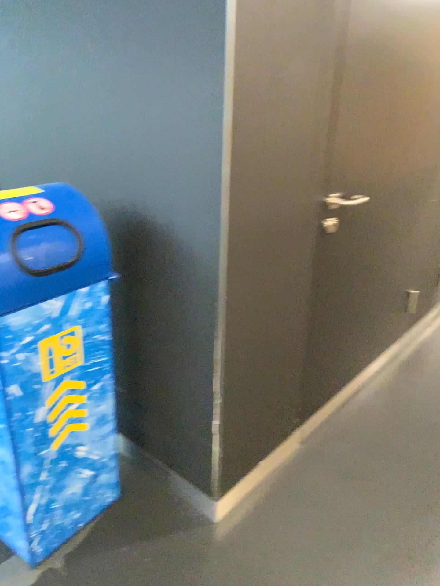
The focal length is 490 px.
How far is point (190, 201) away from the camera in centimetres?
133

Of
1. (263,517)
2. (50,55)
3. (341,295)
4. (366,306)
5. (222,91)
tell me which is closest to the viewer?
(222,91)

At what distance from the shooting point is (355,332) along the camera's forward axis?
2148mm

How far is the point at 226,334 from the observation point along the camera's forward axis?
4.60 ft

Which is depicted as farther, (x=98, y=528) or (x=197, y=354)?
(x=98, y=528)

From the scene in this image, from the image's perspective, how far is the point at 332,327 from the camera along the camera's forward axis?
196 centimetres

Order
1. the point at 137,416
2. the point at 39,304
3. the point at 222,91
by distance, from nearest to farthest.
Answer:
the point at 222,91, the point at 39,304, the point at 137,416

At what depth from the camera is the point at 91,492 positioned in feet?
5.29

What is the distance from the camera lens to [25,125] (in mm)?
1790

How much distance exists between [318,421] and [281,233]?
3.32 ft

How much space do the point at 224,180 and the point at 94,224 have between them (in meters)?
0.40

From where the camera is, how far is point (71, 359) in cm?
138

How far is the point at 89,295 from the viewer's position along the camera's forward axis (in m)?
1.39

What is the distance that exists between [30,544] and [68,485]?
0.19 metres

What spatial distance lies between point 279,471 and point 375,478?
366mm

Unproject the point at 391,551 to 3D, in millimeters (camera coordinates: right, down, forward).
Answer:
(557, 855, 1566)

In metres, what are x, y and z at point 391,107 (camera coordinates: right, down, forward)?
(0.66, -0.68, 1.85)

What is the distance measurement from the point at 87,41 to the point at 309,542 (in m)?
1.71

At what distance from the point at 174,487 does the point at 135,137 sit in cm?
123

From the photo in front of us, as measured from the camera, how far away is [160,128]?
1.33 meters

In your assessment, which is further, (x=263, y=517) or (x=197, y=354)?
(x=263, y=517)

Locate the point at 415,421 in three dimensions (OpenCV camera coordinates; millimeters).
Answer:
(878, 605, 2182)

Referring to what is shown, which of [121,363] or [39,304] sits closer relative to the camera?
[39,304]
